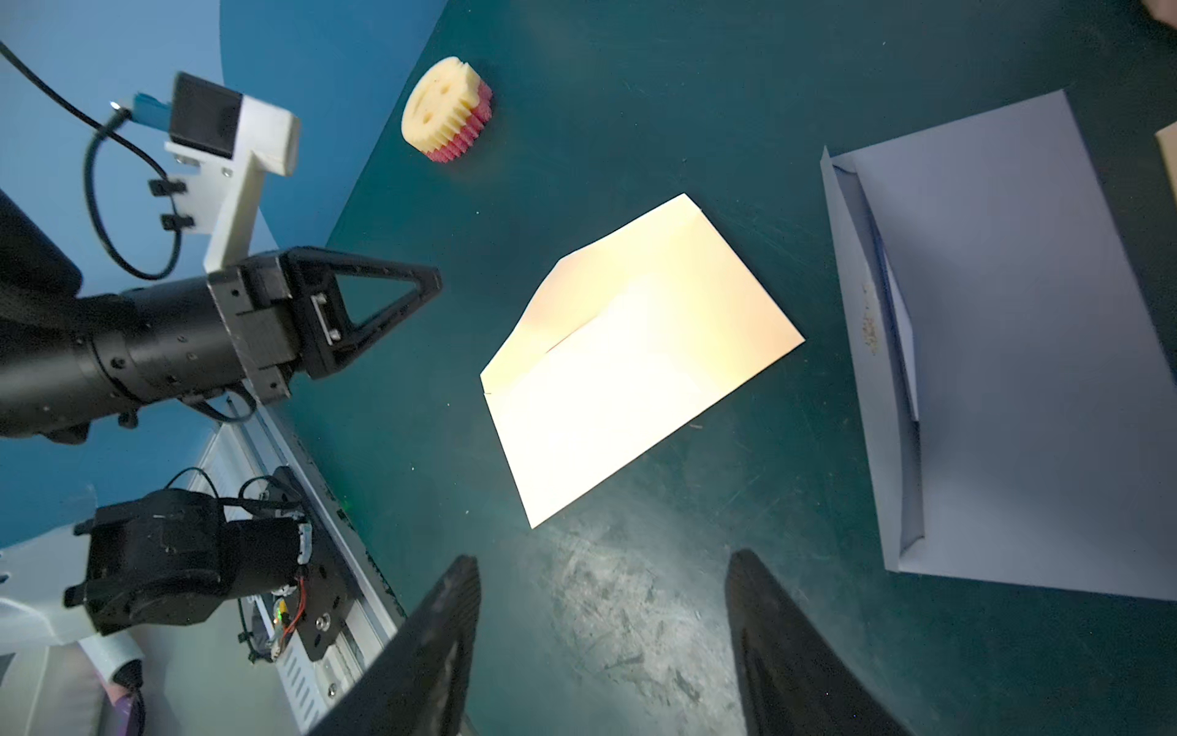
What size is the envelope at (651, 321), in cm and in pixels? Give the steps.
True size ≈ 22.2 cm
Edges: (496, 429), (740, 260)
Size in pixels = sqrt((740 - 496)^2 + (429 - 260)^2) = 297 px
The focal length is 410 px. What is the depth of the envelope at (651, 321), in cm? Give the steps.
Depth = focal length * true size / size in pixels = 410 * 22.2 / 297 = 30.6 cm
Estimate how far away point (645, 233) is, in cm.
31.6
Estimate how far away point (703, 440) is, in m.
0.257
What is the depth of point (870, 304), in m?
0.227
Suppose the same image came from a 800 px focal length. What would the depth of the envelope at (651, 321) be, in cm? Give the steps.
Depth = focal length * true size / size in pixels = 800 * 22.2 / 297 = 59.8 cm
